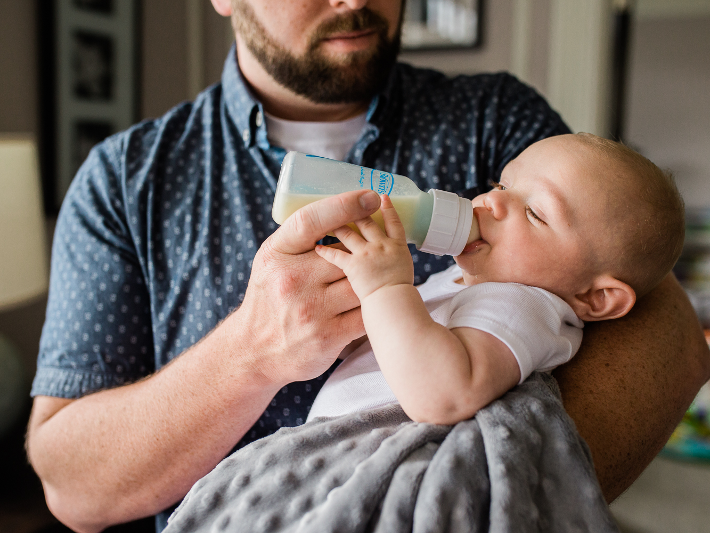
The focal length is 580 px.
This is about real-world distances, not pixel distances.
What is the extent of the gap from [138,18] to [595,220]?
218 cm

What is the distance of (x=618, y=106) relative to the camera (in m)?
3.25

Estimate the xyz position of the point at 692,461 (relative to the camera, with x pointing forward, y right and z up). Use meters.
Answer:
(3.01, 1.75, -1.01)

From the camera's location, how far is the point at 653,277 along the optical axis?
3.12ft

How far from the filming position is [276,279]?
788mm

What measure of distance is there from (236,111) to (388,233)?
0.54 meters

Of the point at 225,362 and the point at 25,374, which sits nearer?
the point at 225,362

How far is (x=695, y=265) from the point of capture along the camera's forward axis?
474 cm

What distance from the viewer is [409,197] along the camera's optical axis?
795mm

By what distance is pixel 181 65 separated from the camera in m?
2.78

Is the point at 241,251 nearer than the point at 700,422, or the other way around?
the point at 241,251

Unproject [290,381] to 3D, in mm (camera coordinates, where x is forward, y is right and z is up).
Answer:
(863, -96, -170)

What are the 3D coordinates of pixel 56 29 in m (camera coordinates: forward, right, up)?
(2.04, -1.04, 0.82)

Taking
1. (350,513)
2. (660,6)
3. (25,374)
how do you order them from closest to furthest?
(350,513)
(25,374)
(660,6)

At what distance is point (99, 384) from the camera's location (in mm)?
1017

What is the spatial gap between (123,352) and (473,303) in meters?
0.63

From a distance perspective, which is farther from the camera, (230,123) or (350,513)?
(230,123)

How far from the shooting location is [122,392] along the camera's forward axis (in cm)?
98

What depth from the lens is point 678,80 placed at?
6.33 metres

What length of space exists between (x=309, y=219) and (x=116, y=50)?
199 centimetres

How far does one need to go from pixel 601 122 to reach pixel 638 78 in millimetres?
4515

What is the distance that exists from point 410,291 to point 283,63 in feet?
1.87

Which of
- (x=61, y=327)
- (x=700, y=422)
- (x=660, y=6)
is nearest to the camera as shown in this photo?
(x=61, y=327)
